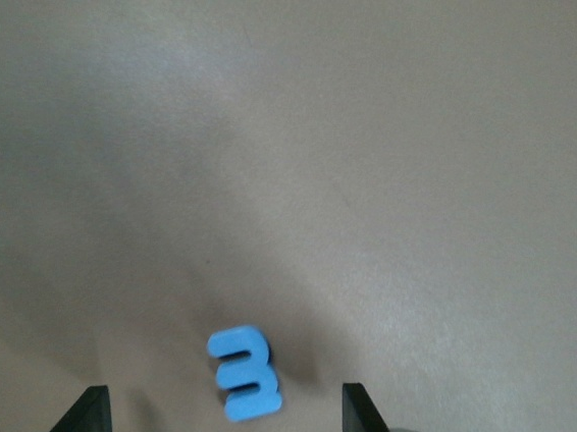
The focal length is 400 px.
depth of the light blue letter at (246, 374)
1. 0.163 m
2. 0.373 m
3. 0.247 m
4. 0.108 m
1.

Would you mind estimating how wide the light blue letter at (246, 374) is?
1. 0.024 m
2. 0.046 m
1.

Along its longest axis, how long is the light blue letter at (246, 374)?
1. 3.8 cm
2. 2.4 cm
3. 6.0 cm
1.

